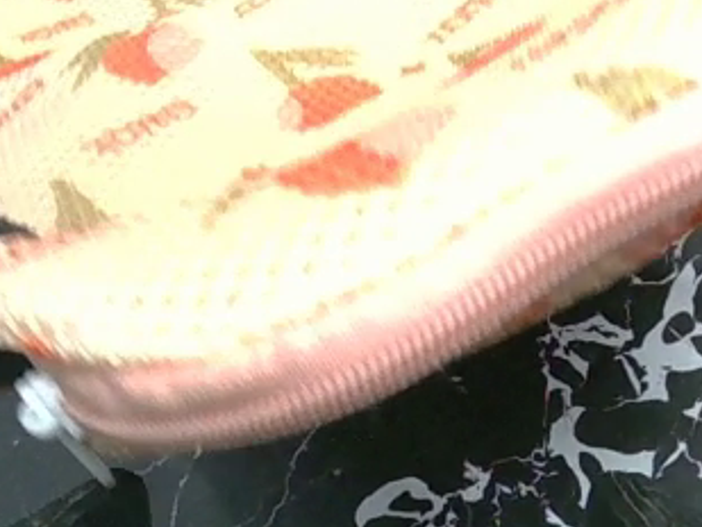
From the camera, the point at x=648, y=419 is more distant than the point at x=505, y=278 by 14.6 cm.
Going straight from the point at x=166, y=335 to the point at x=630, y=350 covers 17.3 cm.
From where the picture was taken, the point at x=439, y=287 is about 8.7 cm away.
